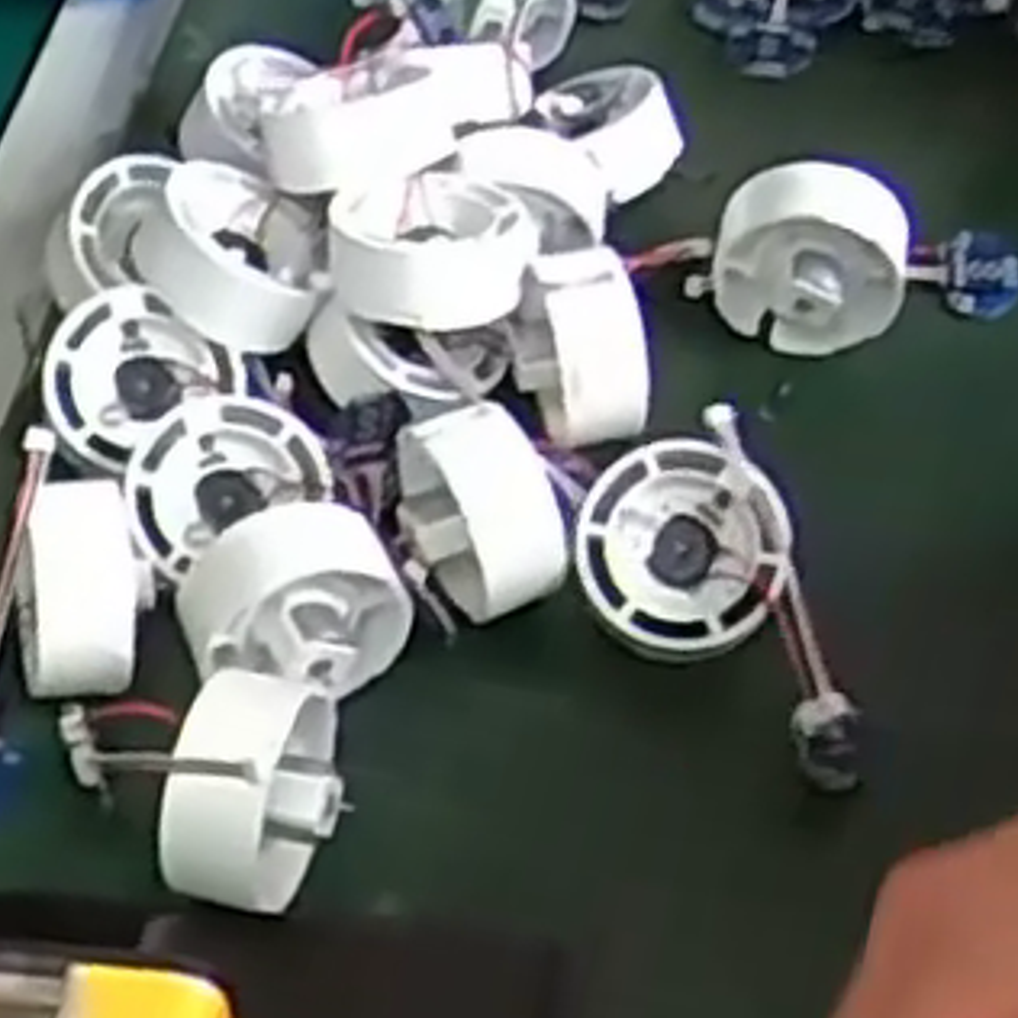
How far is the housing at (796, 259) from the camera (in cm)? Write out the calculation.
Edges: (709, 262), (910, 261)
True size ≈ 5.9 cm
Size in pixels = √((910 − 709)² + (262 − 261)²) = 201 px
Focal length ≈ 1860 px
Distance = focal length × true size / size in pixels = 1860 × 5.9 / 201 = 54.6 cm
